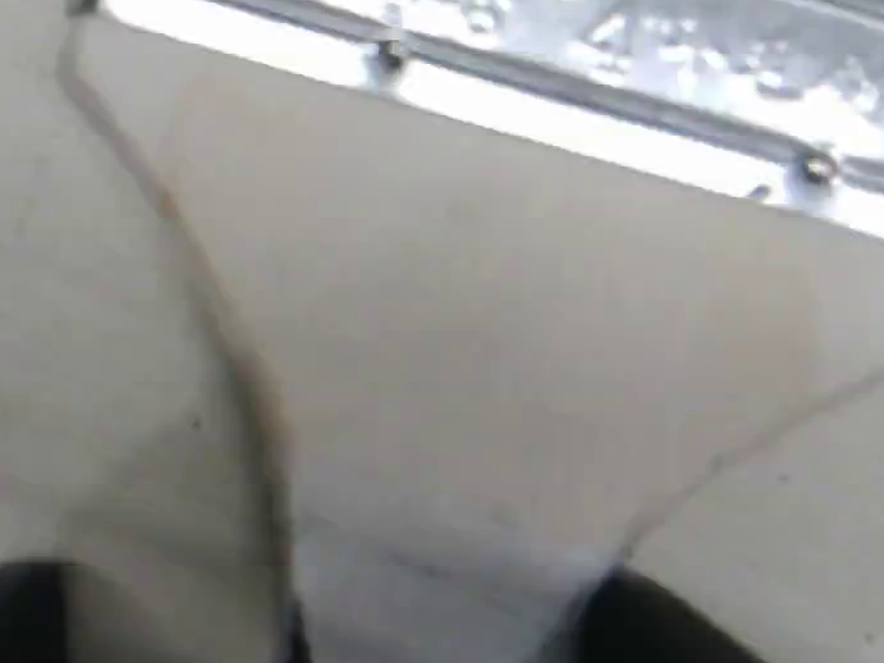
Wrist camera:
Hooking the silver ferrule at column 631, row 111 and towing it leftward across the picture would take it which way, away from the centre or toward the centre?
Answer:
Toward the centre
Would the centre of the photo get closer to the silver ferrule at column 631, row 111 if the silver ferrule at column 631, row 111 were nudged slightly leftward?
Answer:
Yes
